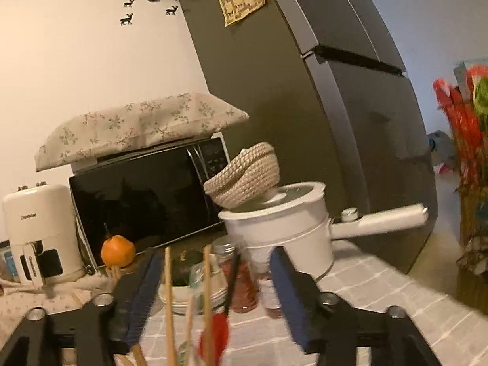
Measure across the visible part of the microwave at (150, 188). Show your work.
Actual span ≈ 25.2 cm
Opposite edges: (138, 151), (169, 242)
Span in pixels = sqrt((169 - 138)^2 + (242 - 151)^2) = 96 px
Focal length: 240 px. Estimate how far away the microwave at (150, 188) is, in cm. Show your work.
Distance from the camera = focal length * actual span / span in pixels = 240 * 25.2 / 96 = 63.0 cm
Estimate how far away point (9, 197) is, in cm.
50.7
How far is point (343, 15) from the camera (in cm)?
59.9
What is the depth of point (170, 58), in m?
1.007
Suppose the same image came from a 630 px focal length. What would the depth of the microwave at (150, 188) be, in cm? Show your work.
Distance from the camera = focal length * actual span / span in pixels = 630 * 25.2 / 96 = 165.4 cm
